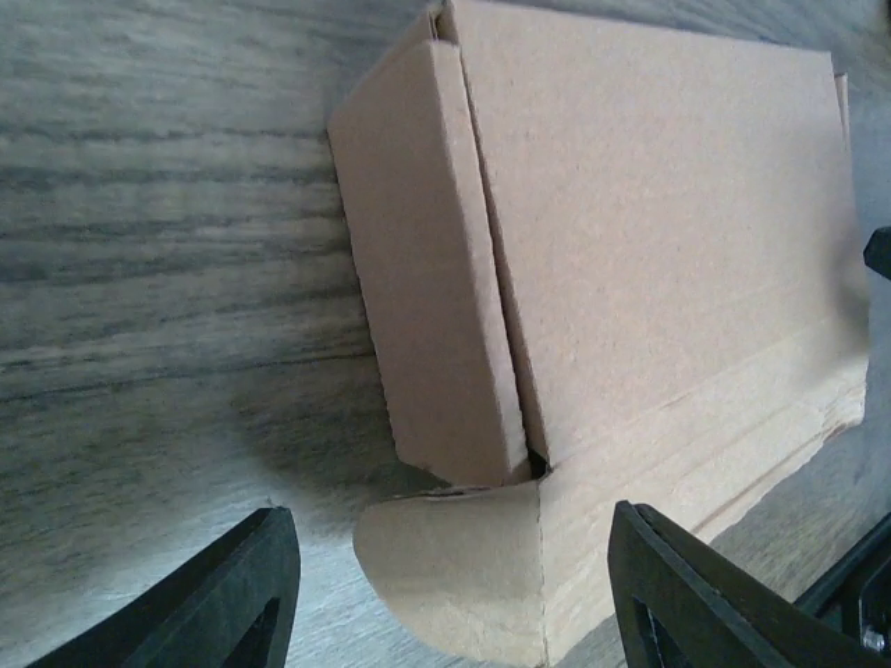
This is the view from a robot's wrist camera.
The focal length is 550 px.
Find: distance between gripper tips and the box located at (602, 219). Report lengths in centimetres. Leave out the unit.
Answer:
7.2
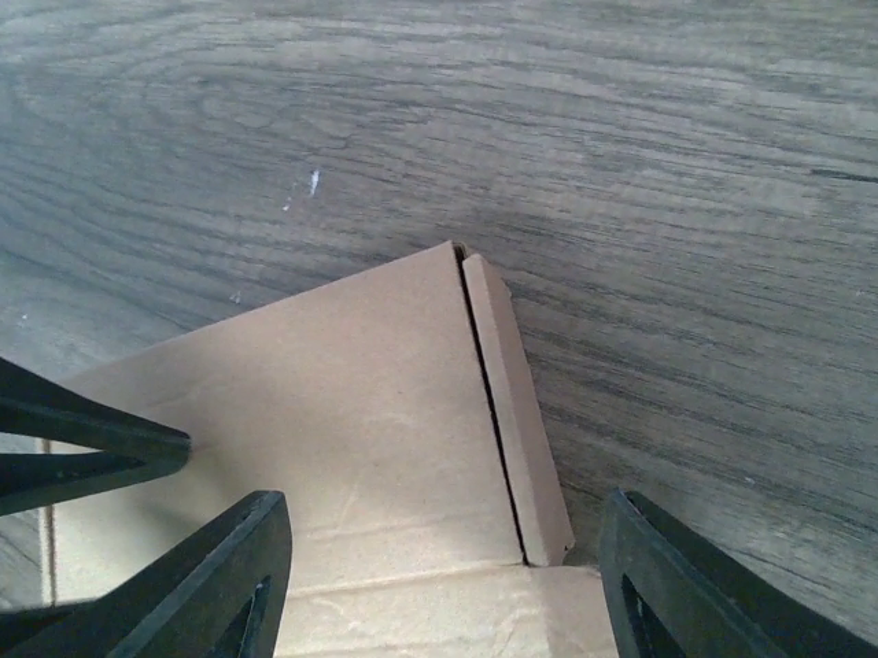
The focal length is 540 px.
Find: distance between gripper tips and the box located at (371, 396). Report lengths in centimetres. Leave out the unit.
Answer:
6.6
